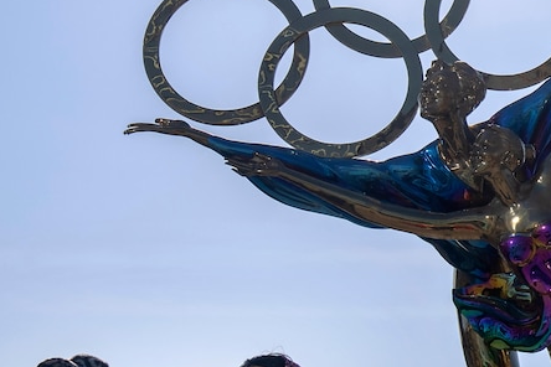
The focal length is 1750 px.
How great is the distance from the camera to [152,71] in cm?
1031

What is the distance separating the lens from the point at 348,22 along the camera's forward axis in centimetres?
1028

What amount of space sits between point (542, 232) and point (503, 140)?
22.3 inches

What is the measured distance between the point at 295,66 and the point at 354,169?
0.83 m

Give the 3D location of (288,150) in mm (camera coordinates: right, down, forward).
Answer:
(73, -184, 9809)

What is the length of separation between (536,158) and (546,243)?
0.54 m

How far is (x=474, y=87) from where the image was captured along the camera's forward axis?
376 inches

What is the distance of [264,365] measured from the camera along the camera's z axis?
28.3 ft

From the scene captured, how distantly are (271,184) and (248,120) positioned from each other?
576 mm

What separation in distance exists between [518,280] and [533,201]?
449 mm

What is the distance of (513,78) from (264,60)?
145 centimetres

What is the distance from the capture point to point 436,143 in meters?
9.83

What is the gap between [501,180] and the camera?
939 centimetres

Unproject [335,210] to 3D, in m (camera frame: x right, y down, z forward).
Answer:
(0.34, 0.15, 9.77)

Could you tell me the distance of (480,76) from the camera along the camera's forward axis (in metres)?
9.69

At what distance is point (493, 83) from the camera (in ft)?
32.9

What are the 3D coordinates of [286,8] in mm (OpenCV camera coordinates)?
(62, -1031, 10294)

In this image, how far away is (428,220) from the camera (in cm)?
952
